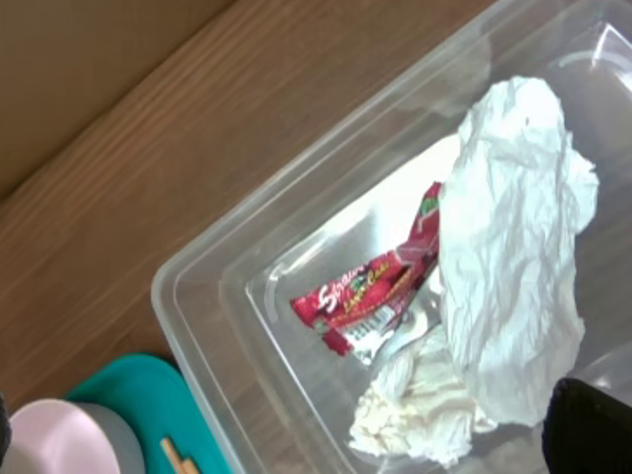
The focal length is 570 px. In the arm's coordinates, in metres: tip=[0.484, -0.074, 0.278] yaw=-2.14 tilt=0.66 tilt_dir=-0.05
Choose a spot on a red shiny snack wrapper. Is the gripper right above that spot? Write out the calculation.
Red shiny snack wrapper: at (353, 308)
Spot straight below the gripper: (434, 312)
Offset right in the picture ~ -0.043 m
Offset up in the picture ~ 0.004 m
Picture right, in the arm's axes = (cos(yaw), sin(yaw)) = (cos(-2.14), sin(-2.14)) = (-0.539, -0.842)
Picture up, in the arm's axes = (-sin(yaw), cos(yaw)) = (0.842, -0.539)
Move = offset right * picture right + offset up * picture up = -0.043 * (-0.539, -0.842) + 0.004 * (0.842, -0.539) = (0.027, 0.034) m
New position = tip + move = (0.484, -0.074) + (0.027, 0.034) = (0.511, -0.040) m
Length of the move = sqrt(0.027**2 + 0.034**2) = 0.043 m
Lined up (within 0.02 m)? 0.043 >= 0.02, so no
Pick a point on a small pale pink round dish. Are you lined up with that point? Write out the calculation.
Small pale pink round dish: at (59, 471)
Spot straight below the gripper: (434, 312)
Offset right in the picture ~ -0.254 m
Offset up in the picture ~ -0.116 m
Picture right, in the arm's axes = (cos(yaw), sin(yaw)) = (cos(-2.14), sin(-2.14)) = (-0.539, -0.842)
Picture up, in the arm's axes = (-sin(yaw), cos(yaw)) = (0.842, -0.539)
Move = offset right * picture right + offset up * picture up = -0.254 * (-0.539, -0.842) + (-0.116) * (0.842, -0.539) = (0.039, 0.276) m
New position = tip + move = (0.484, -0.074) + (0.039, 0.276) = (0.523, 0.202) m
Length of the move = sqrt(0.039**2 + 0.276**2) = 0.279 m
Lined up (within 0.02 m)? 0.279 >= 0.02, so no
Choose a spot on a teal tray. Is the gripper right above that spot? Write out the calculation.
Teal tray: at (141, 388)
Spot straight below the gripper: (434, 312)
Offset right in the picture ~ -0.216 m
Offset up in the picture ~ -0.063 m
Picture right, in the arm's axes = (cos(yaw), sin(yaw)) = (cos(-2.14), sin(-2.14)) = (-0.539, -0.842)
Picture up, in the arm's axes = (-sin(yaw), cos(yaw)) = (0.842, -0.539)
Move = offset right * picture right + offset up * picture up = -0.216 * (-0.539, -0.842) + (-0.063) * (0.842, -0.539) = (0.063, 0.216) m
New position = tip + move = (0.484, -0.074) + (0.063, 0.216) = (0.547, 0.142) m
Length of the move = sqrt(0.063**2 + 0.216**2) = 0.225 m
Lined up (within 0.02 m)? 0.225 >= 0.02, so no
